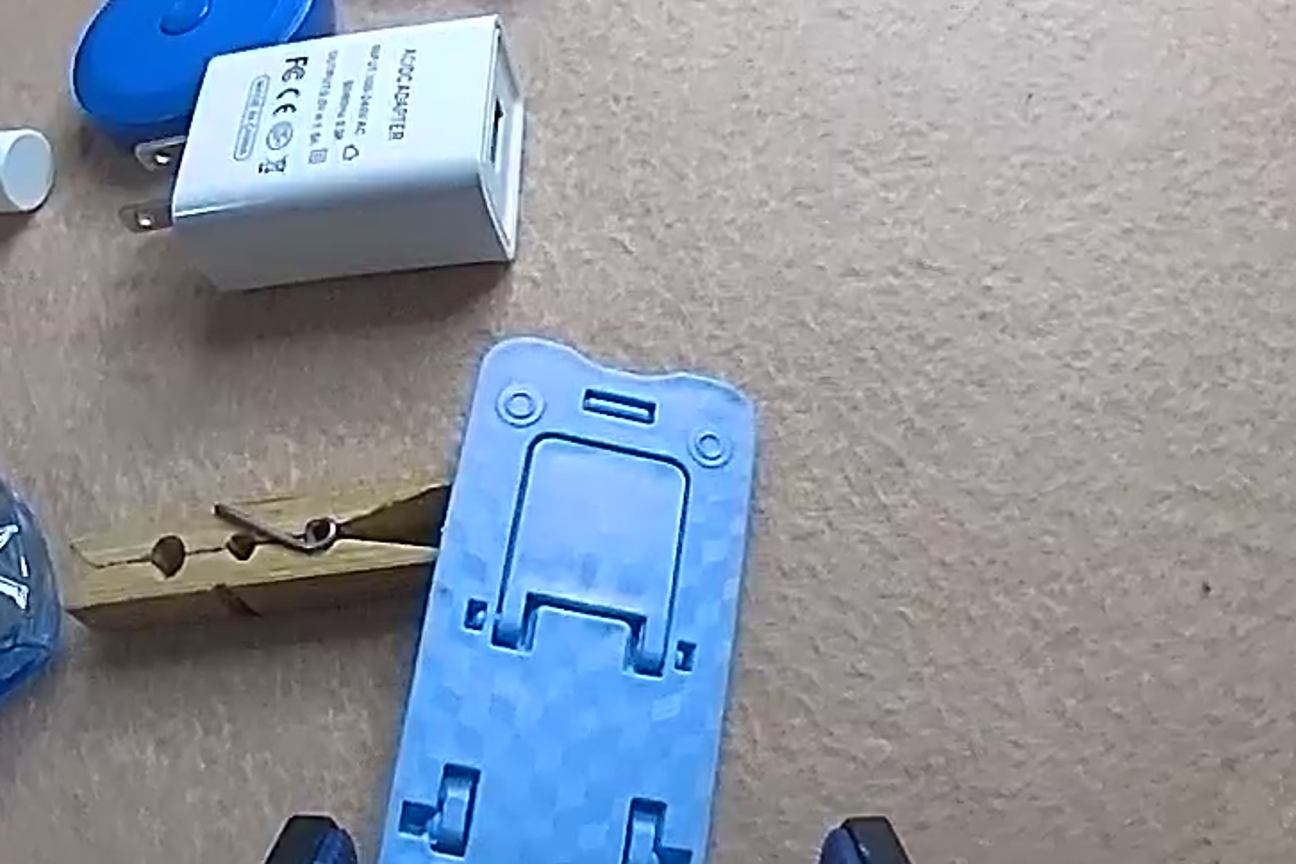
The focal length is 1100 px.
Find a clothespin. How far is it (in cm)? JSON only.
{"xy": [325, 547], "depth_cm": 13.8}
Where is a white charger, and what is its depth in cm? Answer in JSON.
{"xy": [365, 152], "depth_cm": 14.2}
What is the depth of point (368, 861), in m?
0.14
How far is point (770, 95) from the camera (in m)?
0.16
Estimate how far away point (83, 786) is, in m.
0.14
